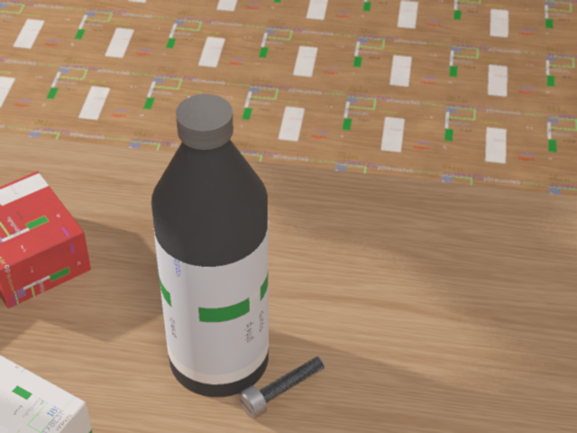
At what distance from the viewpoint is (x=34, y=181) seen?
0.79 m

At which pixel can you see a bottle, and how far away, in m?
(212, 254), 0.612 m

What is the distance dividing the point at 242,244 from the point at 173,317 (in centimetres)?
8.2

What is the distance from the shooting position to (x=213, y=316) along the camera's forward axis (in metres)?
0.65

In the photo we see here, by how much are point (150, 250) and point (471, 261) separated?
0.762ft

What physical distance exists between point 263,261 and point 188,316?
0.06 meters

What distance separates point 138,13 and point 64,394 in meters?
1.55

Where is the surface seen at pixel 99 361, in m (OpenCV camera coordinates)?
(-0.125, 0.096, 0.730)

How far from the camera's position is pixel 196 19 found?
207.4 cm

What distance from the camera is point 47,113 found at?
6.181 feet

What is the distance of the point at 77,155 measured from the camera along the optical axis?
86.8cm

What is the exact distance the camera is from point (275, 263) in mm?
791

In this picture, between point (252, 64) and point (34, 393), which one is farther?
point (252, 64)

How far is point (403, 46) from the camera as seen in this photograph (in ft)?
6.63

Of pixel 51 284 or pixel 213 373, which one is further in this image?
pixel 51 284

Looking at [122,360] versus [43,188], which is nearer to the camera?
[122,360]

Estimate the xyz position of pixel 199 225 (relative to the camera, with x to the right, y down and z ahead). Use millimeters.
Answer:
(-48, 5, 601)

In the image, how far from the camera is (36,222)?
0.76 meters
